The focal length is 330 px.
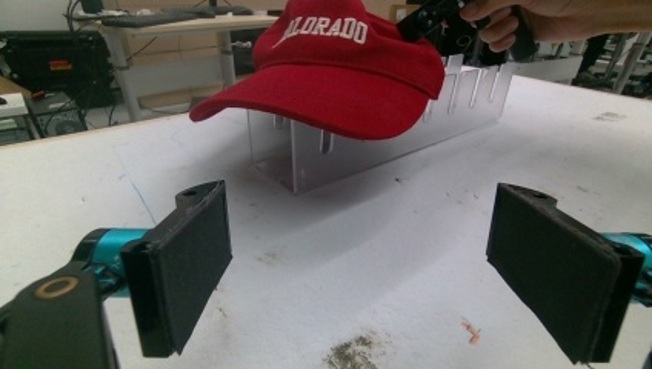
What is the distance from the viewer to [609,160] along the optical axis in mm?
311

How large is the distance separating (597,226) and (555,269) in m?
0.20

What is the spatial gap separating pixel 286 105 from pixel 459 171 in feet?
0.55

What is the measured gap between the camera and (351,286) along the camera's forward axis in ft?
0.57

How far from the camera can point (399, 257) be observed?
19.3 centimetres

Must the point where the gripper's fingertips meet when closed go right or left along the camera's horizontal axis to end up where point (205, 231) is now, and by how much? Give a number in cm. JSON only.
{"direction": "left", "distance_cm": 4.0}

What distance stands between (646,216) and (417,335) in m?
0.21

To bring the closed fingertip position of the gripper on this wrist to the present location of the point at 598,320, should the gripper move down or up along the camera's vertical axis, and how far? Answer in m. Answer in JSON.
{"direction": "down", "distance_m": 0.018}

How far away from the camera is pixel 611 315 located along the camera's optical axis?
0.06 metres

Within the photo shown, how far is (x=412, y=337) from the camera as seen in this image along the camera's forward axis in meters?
0.15

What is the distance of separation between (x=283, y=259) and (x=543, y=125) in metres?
0.36

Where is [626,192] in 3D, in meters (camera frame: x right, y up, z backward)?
(0.236, -0.007, -0.260)

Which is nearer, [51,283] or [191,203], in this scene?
[51,283]

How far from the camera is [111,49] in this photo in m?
1.50

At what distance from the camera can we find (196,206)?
0.08 m

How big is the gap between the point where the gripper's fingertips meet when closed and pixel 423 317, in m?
0.08

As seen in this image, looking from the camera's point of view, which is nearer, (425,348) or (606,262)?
(606,262)

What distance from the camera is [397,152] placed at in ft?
0.99

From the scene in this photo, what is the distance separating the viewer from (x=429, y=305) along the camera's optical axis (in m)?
0.16

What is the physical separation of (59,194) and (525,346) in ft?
1.00

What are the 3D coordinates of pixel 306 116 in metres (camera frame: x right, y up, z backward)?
(-0.011, 0.039, -0.193)

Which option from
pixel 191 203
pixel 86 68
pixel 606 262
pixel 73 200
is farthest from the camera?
pixel 86 68

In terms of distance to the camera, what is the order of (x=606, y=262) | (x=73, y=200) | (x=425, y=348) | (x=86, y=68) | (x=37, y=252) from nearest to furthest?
(x=606, y=262)
(x=425, y=348)
(x=37, y=252)
(x=73, y=200)
(x=86, y=68)

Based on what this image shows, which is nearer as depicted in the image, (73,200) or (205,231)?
(205,231)

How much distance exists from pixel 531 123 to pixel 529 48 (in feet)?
0.34

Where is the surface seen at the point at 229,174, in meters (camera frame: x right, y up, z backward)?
(-0.078, 0.008, -0.272)

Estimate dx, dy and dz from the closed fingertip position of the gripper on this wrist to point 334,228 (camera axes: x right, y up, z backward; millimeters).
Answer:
(-4, -21, -101)
